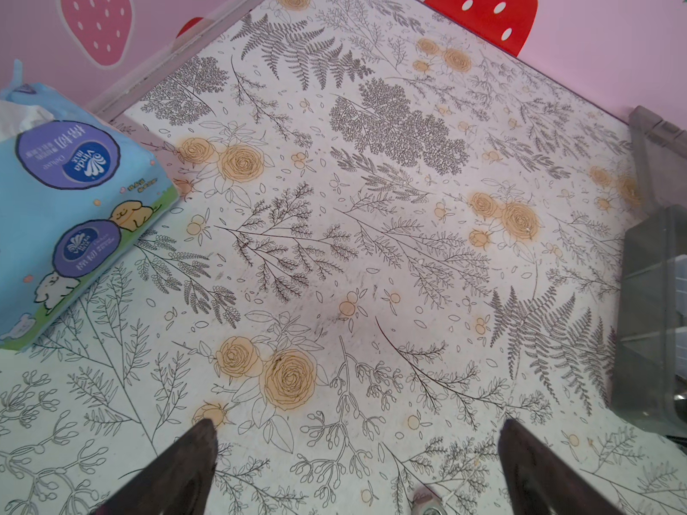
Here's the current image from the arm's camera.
Distance and direction, both horizontal and vertical, from the gripper's aim to the tissue pack at (48,201)? Give it in m. Leave out the unit. Count left and down as positive.
=> [+0.175, -0.047]
How much further along its pointing direction must the tool tip go to reach the level of the tissue pack at (48,201)? Give it in m. Leave out the unit.
=> 0.105
